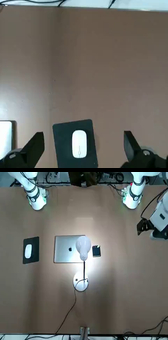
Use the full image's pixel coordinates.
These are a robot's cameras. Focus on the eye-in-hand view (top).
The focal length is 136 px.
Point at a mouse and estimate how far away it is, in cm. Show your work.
Location: (79, 143)
Endpoints: (79, 130), (79, 157)
Span in the image = 157 - 130 = 27 px
Real span ≈ 10.6 cm
Distance from the camera = focal length · real span / span in the image = 136 · 10.6 / 27 = 53.4 cm
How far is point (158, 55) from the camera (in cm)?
57.7
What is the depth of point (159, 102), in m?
0.57
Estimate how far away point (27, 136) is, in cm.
55.0
